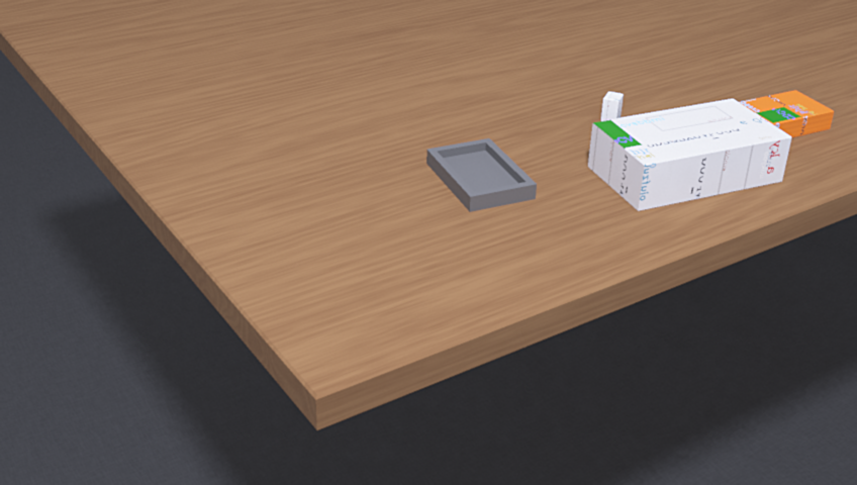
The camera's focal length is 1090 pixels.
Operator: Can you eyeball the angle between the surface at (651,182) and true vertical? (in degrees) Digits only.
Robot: 0
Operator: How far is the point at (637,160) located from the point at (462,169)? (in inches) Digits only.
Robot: 6.1
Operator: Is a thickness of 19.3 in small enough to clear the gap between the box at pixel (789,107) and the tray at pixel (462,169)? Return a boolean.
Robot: False
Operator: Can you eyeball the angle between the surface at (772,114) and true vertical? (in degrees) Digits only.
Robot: 90
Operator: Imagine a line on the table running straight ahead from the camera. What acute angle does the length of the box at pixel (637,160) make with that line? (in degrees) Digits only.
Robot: 67
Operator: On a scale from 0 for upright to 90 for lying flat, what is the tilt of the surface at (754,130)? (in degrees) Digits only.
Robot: 90
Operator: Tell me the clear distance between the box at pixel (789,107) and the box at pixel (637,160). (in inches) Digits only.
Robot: 1.4
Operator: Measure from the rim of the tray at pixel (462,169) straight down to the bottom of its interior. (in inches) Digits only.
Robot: 0.3
